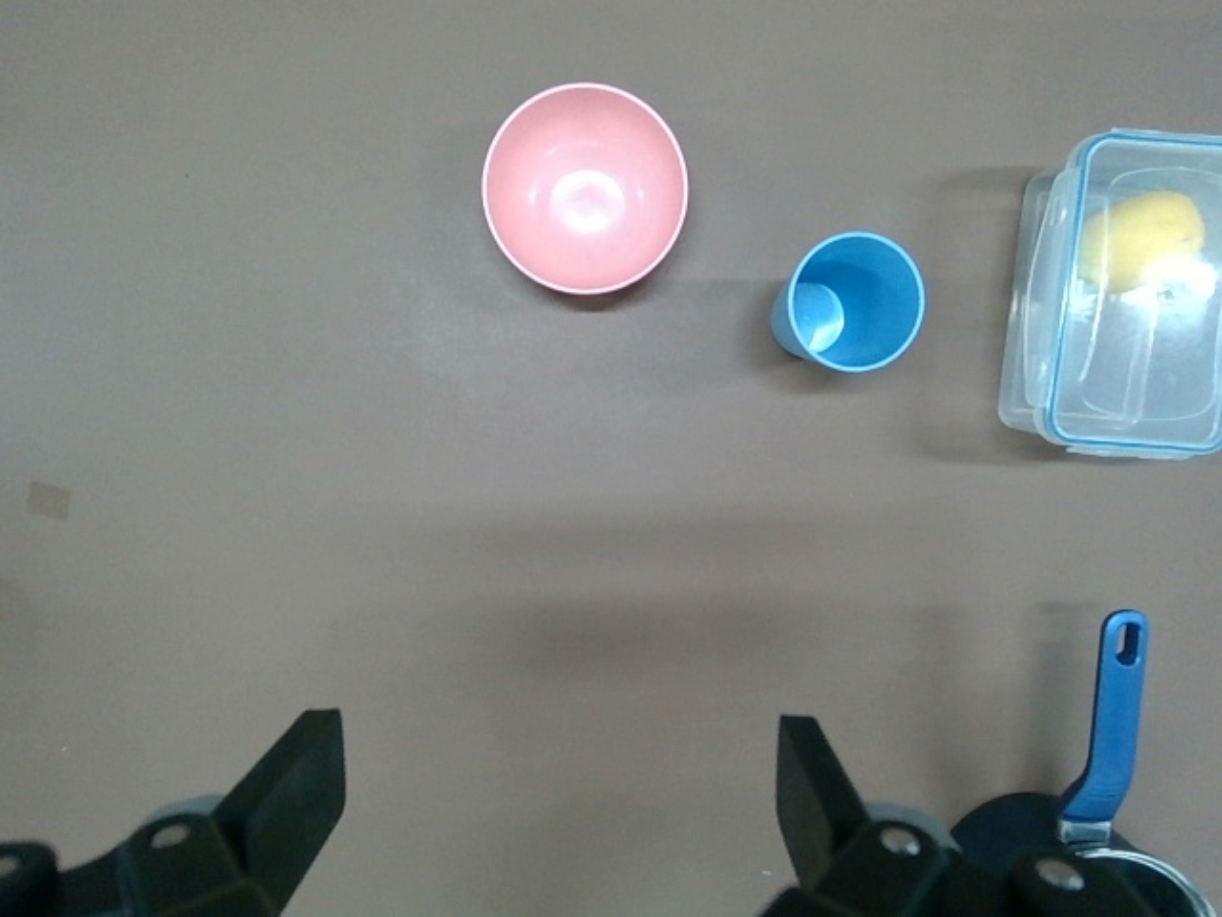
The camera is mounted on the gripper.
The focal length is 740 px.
### Any idea how far the pink bowl seen at (x=583, y=167) is from the blue cup seen at (x=850, y=306)? Measure in meters.
0.214m

### Please work out how wide the pink bowl is. Measure in meters.
0.135m

### depth of the pink bowl
Measure in meters.
0.519m

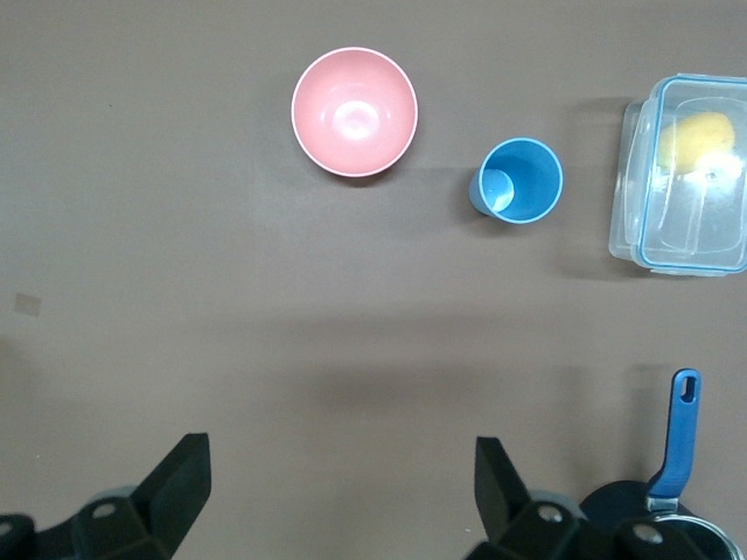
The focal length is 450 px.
### Any idea how far the blue cup seen at (x=517, y=183) is from the pink bowl seen at (x=354, y=107)? Measure in meters.
0.210m

### depth of the pink bowl
Measure in meters.
0.520m

